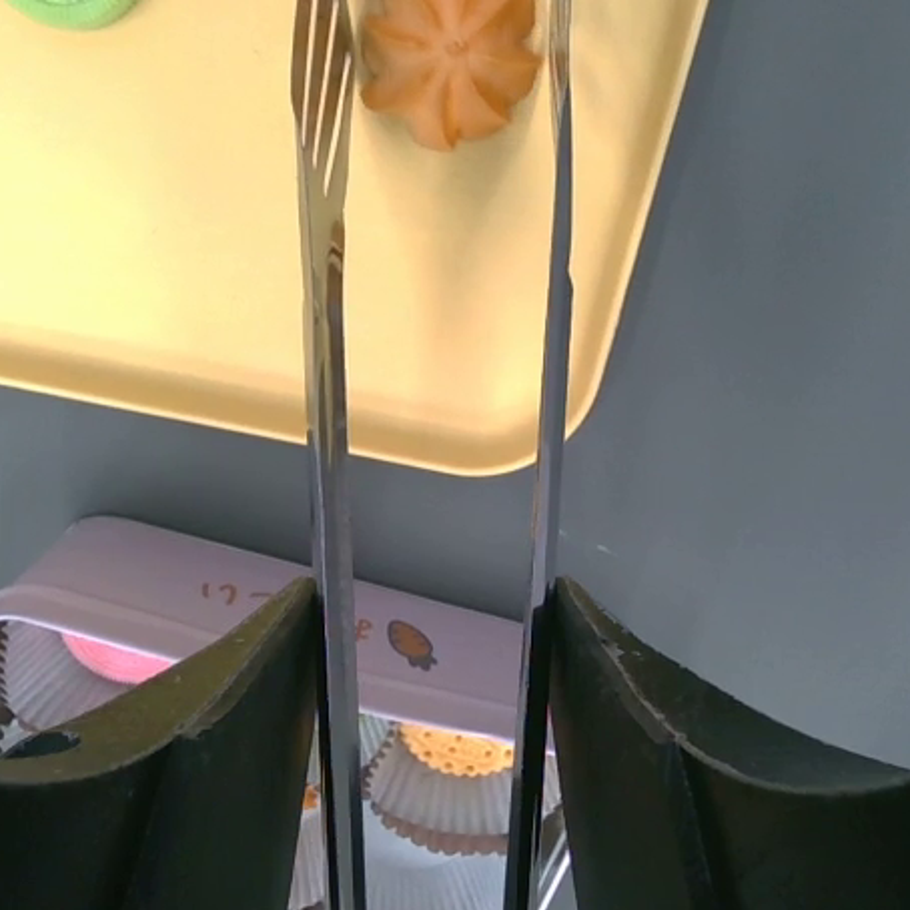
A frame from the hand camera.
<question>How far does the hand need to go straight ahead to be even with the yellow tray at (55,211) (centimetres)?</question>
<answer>11.6</answer>
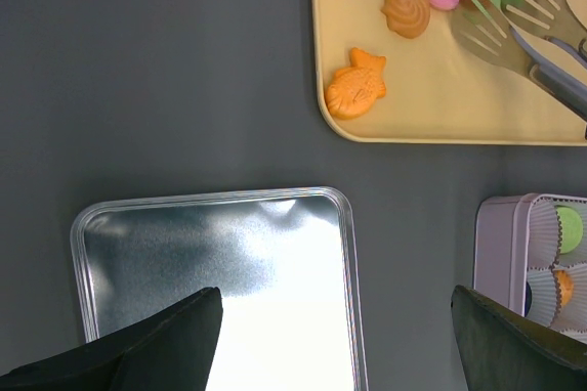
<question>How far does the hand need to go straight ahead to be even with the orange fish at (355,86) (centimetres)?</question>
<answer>19.2</answer>
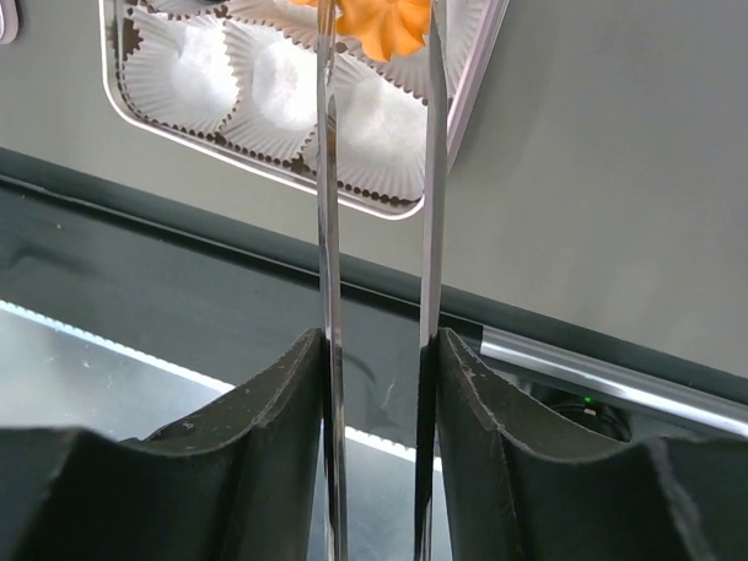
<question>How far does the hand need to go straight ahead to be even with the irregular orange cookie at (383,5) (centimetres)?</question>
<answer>10.4</answer>
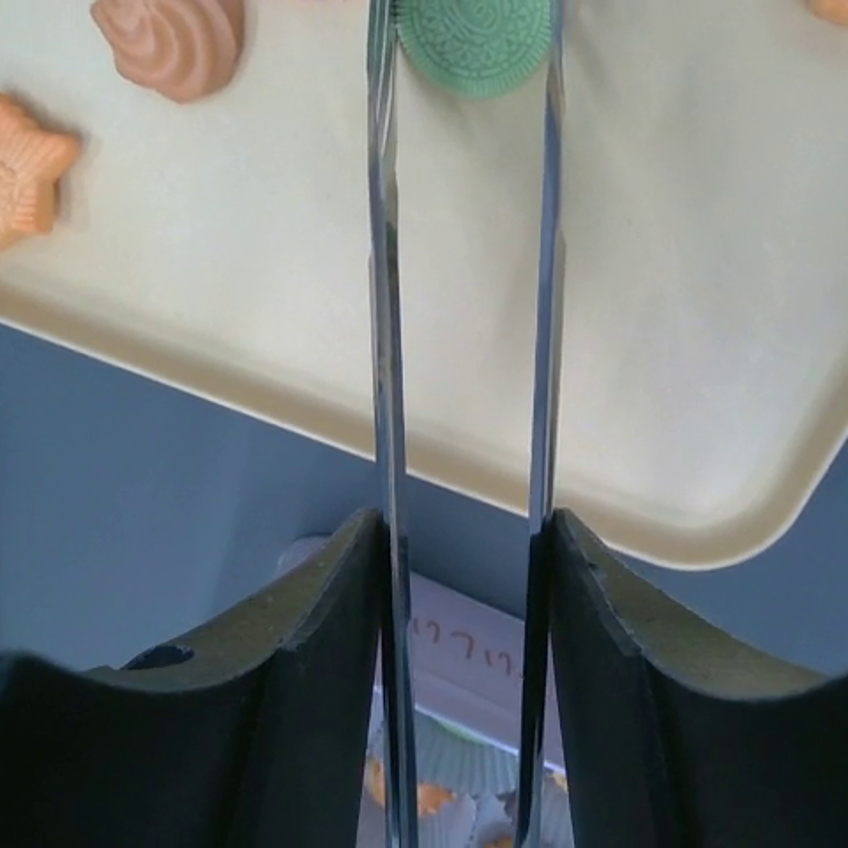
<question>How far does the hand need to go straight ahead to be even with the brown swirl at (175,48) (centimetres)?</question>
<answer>12.0</answer>
